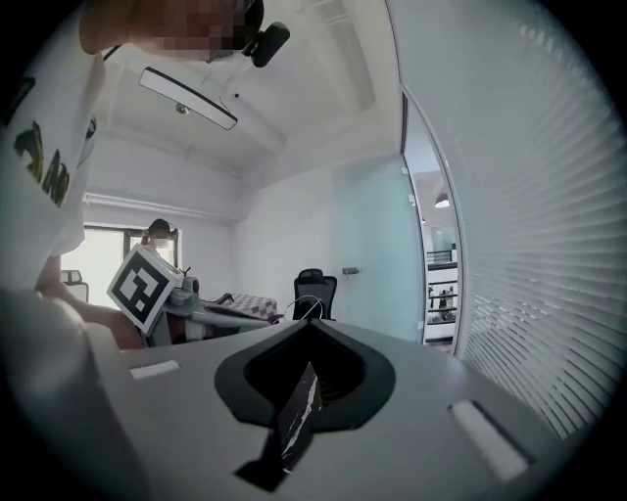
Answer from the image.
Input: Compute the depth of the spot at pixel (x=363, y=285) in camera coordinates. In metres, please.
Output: In this image, the depth of the spot at pixel (x=363, y=285) is roughly 1.663 metres.
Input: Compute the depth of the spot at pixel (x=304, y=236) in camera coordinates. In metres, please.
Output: In this image, the depth of the spot at pixel (x=304, y=236) is roughly 2.060 metres.
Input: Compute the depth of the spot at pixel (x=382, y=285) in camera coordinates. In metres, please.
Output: In this image, the depth of the spot at pixel (x=382, y=285) is roughly 1.570 metres.
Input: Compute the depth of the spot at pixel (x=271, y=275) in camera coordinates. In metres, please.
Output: In this image, the depth of the spot at pixel (x=271, y=275) is roughly 2.333 metres.
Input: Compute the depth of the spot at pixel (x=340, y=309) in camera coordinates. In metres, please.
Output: In this image, the depth of the spot at pixel (x=340, y=309) is roughly 1.780 metres.
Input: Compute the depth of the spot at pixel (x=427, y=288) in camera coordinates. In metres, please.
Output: In this image, the depth of the spot at pixel (x=427, y=288) is roughly 1.350 metres.
